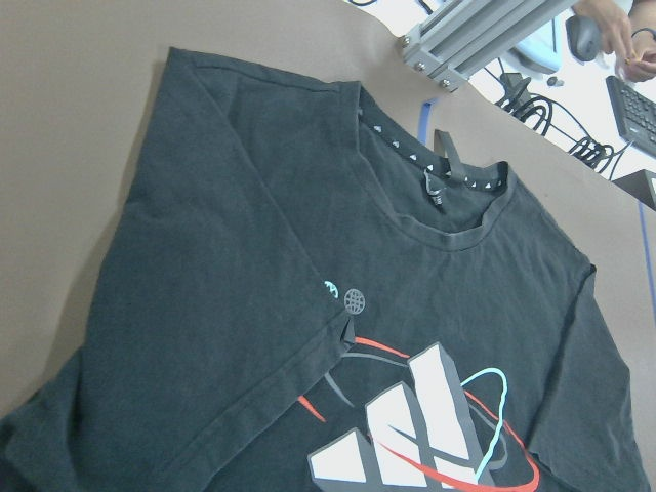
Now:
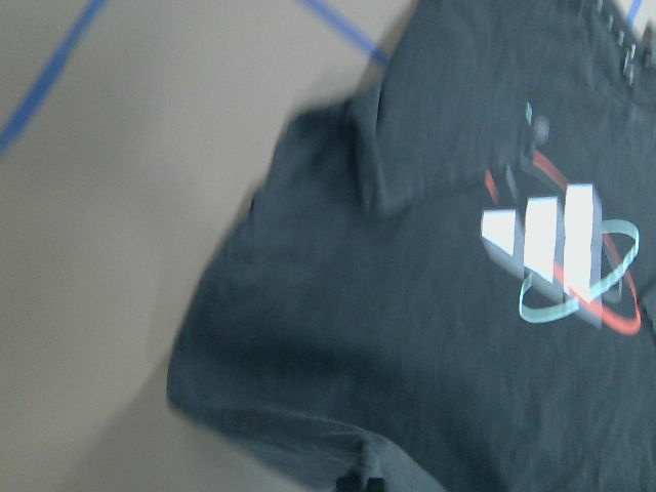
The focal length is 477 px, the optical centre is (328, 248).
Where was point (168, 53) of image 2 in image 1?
out of view
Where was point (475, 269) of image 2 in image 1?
out of view
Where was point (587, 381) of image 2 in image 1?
out of view
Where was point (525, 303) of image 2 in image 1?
out of view
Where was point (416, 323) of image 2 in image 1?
out of view
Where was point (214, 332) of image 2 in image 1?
out of view
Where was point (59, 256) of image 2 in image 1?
out of view
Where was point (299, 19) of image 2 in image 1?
out of view
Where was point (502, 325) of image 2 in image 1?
out of view
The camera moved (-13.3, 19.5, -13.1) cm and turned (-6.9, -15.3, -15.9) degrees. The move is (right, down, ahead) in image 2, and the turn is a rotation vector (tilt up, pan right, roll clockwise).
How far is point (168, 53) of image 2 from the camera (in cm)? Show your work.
Match in image 1: out of view, so can't triangulate
Depth by eye: about 32.0 cm
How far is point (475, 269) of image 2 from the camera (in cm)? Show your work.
Match in image 1: out of view, so can't triangulate
Depth by eye: about 38.1 cm
